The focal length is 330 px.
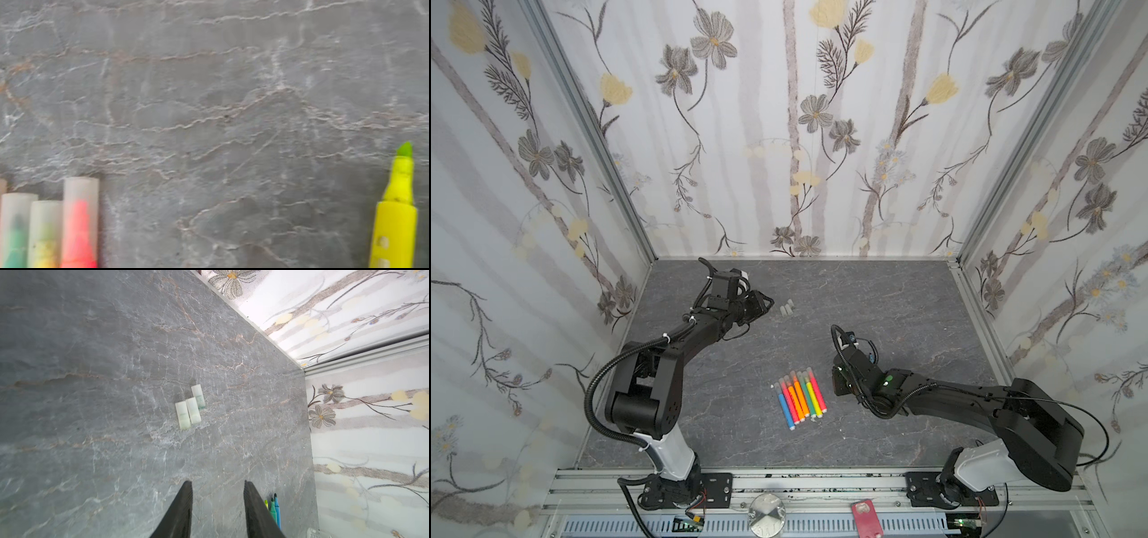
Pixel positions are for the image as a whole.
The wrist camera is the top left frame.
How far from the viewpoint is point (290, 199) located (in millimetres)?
153

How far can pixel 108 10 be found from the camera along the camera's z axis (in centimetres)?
19.1

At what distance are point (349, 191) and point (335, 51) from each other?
6.5 centimetres

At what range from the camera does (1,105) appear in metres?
0.18

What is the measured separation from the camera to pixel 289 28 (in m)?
0.17

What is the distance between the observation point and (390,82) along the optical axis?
0.16 m

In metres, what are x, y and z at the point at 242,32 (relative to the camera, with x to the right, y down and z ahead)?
(0.015, -0.050, 0.177)

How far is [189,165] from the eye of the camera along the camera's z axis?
0.534 feet

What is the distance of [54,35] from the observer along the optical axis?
0.19 m

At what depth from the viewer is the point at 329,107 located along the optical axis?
16.1cm

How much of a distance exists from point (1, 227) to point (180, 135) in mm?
91

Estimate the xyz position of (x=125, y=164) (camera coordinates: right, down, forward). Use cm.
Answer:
(-4.4, 1.4, 16.7)

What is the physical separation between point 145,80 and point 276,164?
0.256ft

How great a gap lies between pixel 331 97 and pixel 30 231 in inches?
5.93

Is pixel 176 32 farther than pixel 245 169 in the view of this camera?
Yes

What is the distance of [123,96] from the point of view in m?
0.18

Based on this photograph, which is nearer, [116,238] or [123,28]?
[116,238]

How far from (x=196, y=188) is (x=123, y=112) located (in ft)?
0.18

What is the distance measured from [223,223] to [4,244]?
0.326ft

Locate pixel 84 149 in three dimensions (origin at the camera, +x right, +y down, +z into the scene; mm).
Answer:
(-66, 7, 172)

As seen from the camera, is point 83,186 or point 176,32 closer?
point 83,186
